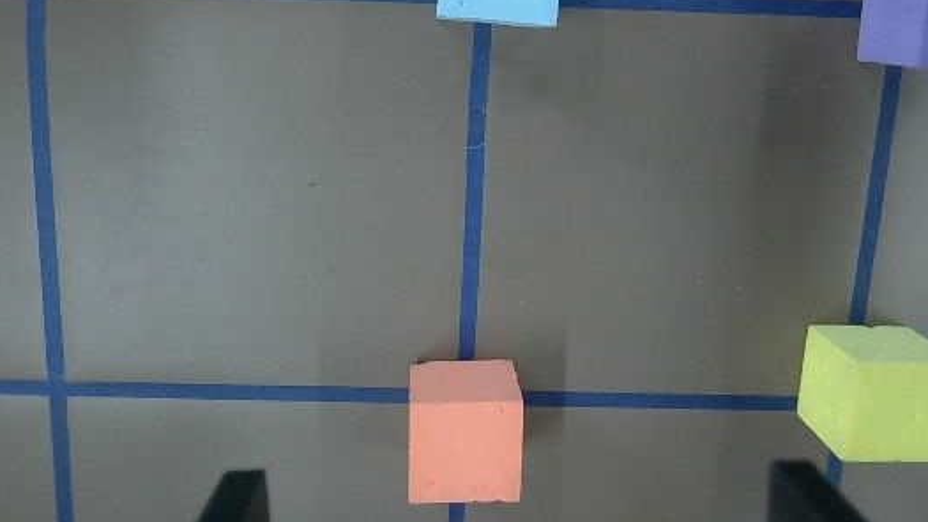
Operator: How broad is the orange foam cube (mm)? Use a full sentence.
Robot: The true width of the orange foam cube is 59 mm.
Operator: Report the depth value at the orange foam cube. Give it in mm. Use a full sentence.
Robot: From the viewpoint of this photo, the orange foam cube is 436 mm away.
